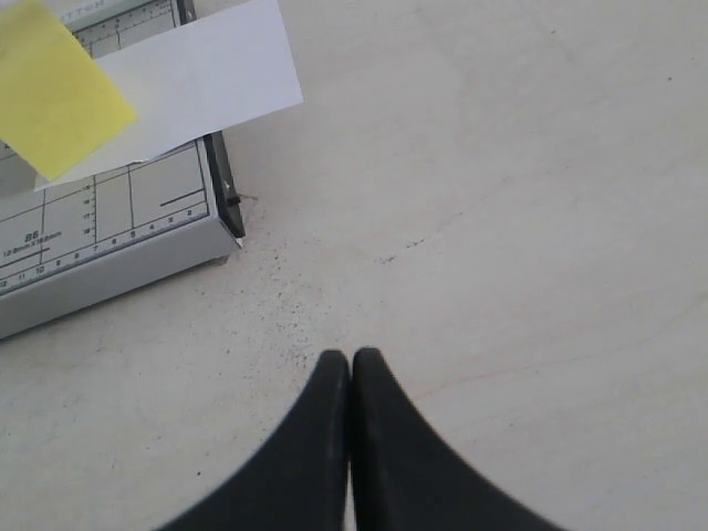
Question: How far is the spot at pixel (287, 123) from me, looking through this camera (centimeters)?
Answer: 34.6 centimeters

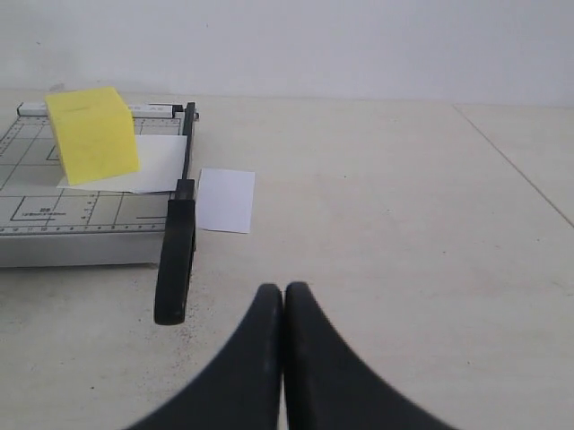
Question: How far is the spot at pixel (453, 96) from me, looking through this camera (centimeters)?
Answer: 69.4 centimeters

